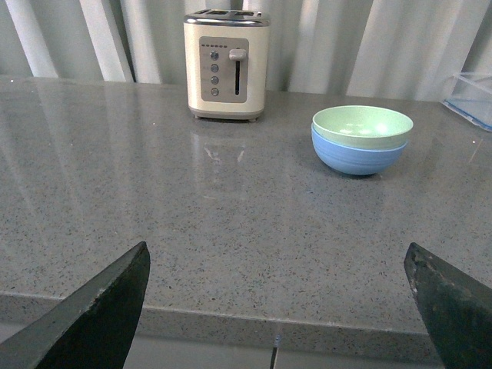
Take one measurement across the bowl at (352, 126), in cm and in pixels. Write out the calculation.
Physical span ≈ 12.7 cm
Opposite edges: (313, 122), (409, 131)
Apparent span = √((409 − 313)² + (131 − 122)²) = 96 px
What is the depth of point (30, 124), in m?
0.567
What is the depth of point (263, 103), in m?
0.588
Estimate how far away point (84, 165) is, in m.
0.441
